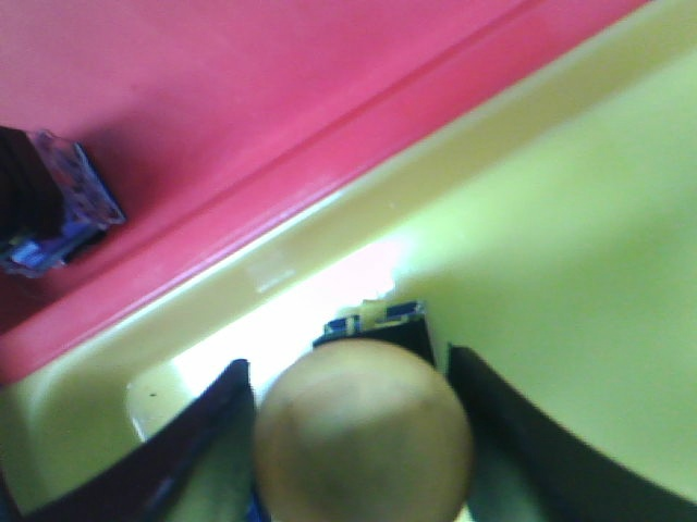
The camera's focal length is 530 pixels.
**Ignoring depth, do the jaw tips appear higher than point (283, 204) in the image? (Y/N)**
N

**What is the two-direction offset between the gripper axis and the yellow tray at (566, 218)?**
right by 6.1 centimetres; up by 2.4 centimetres

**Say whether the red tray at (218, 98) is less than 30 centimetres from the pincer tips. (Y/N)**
Y

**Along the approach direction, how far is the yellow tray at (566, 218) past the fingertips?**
5.3 centimetres

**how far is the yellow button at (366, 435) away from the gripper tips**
2.6 centimetres

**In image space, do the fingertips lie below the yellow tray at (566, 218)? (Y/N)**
Y

